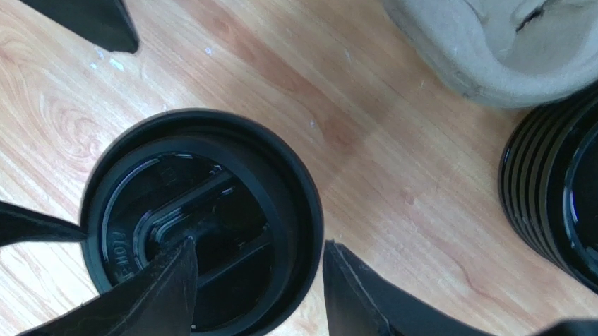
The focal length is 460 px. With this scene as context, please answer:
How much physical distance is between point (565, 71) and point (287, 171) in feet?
0.362

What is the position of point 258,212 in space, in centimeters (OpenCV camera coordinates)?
(-1.4, 1.5, 14.9)

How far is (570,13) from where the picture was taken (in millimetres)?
196

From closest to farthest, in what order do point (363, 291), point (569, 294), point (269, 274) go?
point (363, 291), point (269, 274), point (569, 294)

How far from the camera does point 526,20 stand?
0.220 m

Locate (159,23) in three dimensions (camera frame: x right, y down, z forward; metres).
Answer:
(-0.078, -0.080, 0.253)

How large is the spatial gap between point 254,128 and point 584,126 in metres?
0.117

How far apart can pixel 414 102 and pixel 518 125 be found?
0.050m

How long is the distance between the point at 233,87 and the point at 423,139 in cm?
10.6

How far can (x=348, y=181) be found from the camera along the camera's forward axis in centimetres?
25.0

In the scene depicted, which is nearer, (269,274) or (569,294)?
(269,274)

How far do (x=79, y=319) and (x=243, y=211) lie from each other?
0.246ft

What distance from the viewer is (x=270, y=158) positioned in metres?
0.157

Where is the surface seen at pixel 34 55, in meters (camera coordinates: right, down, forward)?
(-0.155, -0.066, 0.258)

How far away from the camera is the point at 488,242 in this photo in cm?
24.7

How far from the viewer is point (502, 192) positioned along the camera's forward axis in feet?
0.750

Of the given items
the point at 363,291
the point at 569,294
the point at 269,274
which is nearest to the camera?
the point at 363,291

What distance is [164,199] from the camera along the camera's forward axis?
0.495 ft

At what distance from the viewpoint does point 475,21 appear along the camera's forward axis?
18.1 centimetres

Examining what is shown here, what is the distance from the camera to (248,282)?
0.150 meters

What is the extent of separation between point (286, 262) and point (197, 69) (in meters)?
0.146

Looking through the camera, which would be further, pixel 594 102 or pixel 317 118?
pixel 317 118

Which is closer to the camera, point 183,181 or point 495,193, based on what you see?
point 183,181
